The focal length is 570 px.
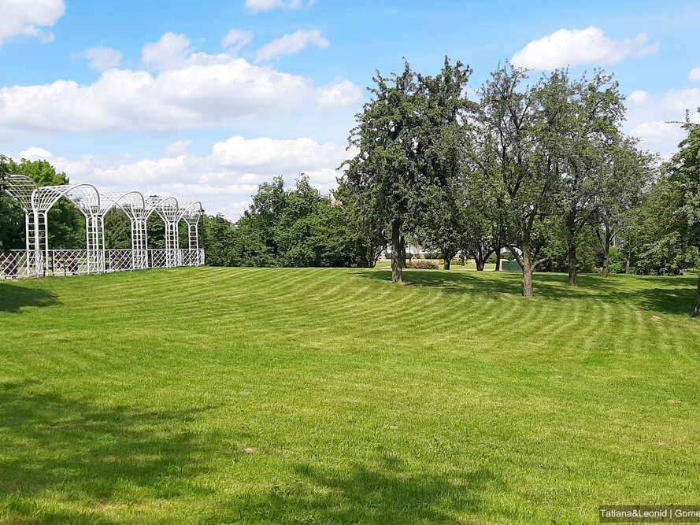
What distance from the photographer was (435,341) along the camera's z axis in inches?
734

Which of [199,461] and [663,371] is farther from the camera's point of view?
[663,371]

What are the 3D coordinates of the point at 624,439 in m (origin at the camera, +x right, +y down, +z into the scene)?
(3.93, 2.54, 8.17)

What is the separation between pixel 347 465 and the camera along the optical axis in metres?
6.14

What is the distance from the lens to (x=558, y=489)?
5.65 m

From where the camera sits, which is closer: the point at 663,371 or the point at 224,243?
the point at 663,371

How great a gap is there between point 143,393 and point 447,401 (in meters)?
5.38

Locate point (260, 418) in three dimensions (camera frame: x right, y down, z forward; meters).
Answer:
(-1.33, 2.30, 8.44)

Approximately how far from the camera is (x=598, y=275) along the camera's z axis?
152 feet

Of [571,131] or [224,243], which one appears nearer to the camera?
[571,131]

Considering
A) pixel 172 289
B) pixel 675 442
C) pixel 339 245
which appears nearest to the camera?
pixel 675 442

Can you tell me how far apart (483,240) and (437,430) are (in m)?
48.0

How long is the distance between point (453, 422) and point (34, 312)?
52.4 feet

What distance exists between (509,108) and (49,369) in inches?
998

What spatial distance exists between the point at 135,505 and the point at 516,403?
25.6 ft

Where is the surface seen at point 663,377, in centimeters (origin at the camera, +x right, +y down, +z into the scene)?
(796, 292, 1445)

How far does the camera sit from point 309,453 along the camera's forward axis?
21.5ft

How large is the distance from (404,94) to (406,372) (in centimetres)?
2148

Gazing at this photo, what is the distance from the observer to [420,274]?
127 feet

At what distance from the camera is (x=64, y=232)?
47.4 m

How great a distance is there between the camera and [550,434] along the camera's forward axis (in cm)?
835

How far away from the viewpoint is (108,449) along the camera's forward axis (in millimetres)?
6384

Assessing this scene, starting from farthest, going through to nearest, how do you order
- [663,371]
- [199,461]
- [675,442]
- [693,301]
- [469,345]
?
1. [693,301]
2. [469,345]
3. [663,371]
4. [675,442]
5. [199,461]
